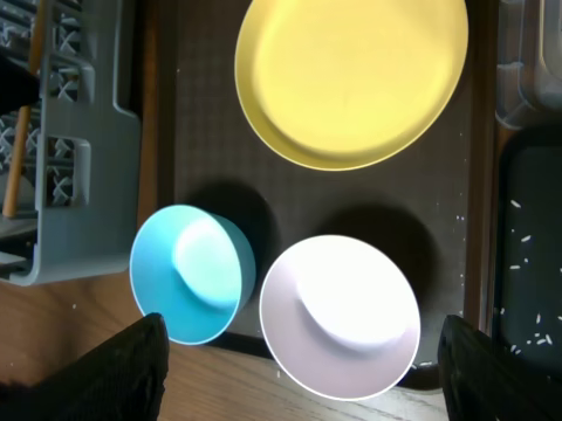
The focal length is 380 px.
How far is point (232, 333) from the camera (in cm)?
36.2
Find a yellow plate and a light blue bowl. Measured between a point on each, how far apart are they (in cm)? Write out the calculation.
Yellow plate: at (350, 63), depth ≈ 30.9 cm
Light blue bowl: at (191, 253), depth ≈ 37.4 cm
Gap in the image plane ≈ 21.9 cm
Depth gap = 37.4 - 30.9 = 6.5 cm
Distance = √(gap in the image plane² + depth gap²) = √(21.9² + 6.5²) = 22.8 cm
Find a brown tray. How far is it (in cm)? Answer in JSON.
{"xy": [408, 204], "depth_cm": 29.6}
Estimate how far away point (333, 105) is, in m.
0.315
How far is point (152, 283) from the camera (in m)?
0.357
